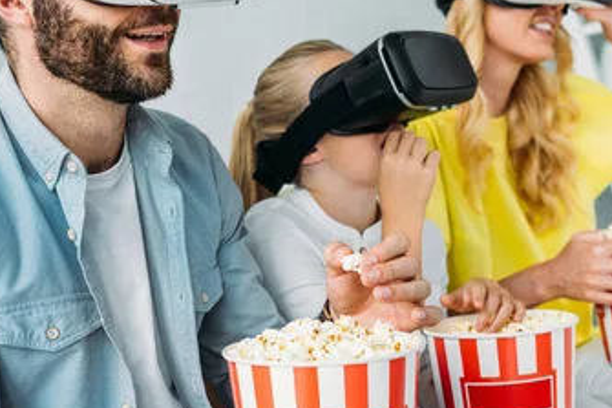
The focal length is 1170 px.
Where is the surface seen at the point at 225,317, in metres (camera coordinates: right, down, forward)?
(-0.10, 0.14, 1.44)

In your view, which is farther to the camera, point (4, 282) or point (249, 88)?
point (249, 88)

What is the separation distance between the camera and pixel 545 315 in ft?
4.57

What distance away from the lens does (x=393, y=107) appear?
1.38m

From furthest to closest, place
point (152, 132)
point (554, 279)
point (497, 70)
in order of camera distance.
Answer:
point (497, 70), point (554, 279), point (152, 132)

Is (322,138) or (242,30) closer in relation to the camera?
(322,138)

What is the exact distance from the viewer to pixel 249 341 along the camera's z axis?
1076mm

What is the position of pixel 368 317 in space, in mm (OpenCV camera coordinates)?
(77, 140, 1442)

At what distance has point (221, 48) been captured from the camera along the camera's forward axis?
2.30 metres

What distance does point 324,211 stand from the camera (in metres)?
1.66

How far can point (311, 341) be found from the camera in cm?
102

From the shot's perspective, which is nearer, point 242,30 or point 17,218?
point 17,218

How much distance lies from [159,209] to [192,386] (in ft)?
0.68

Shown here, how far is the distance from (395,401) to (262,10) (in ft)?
4.85

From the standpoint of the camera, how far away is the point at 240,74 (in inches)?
91.9

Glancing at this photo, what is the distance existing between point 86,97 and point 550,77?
1.08 meters

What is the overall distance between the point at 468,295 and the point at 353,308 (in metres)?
0.15

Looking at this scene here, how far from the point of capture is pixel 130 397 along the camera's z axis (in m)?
1.23

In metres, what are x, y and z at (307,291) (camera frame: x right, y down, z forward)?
(0.00, 0.12, 1.55)

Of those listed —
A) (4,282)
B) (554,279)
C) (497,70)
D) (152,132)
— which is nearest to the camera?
(4,282)

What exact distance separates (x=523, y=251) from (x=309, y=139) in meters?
0.60

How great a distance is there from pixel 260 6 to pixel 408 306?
1112mm

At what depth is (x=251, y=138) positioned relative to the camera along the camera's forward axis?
1.75 m
